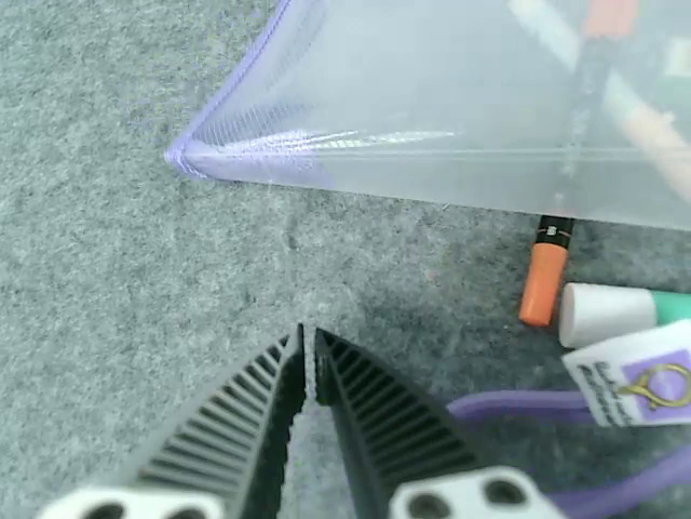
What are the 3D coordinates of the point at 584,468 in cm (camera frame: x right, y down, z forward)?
(7.0, 6.1, 14.3)

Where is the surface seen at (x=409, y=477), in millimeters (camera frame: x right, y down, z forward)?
(11, 35, 79)

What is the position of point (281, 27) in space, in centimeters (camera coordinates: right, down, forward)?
(-2.8, -10.6, 22.4)

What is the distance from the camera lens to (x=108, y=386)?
0.176 metres

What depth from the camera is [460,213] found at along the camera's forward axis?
177 millimetres

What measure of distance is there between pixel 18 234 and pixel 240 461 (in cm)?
17.8

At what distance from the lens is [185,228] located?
7.64 inches

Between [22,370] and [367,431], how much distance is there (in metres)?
0.156

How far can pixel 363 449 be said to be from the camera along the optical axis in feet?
0.283

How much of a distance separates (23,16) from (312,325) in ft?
0.775

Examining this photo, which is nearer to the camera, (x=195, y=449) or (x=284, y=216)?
(x=195, y=449)

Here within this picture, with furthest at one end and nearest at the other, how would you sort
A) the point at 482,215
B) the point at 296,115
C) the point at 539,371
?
the point at 296,115, the point at 482,215, the point at 539,371

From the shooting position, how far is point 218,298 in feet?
0.594

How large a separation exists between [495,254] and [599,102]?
71 mm

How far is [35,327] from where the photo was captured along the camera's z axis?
189mm

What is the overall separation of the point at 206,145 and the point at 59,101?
8.4cm

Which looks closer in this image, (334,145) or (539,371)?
(539,371)

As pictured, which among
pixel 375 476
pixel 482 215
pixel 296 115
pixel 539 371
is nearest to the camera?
pixel 375 476

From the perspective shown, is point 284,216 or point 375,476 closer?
point 375,476

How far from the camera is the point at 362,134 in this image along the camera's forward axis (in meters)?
0.191

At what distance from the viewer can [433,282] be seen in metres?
0.170

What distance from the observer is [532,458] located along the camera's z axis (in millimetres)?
146

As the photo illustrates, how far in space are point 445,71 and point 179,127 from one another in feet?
0.376
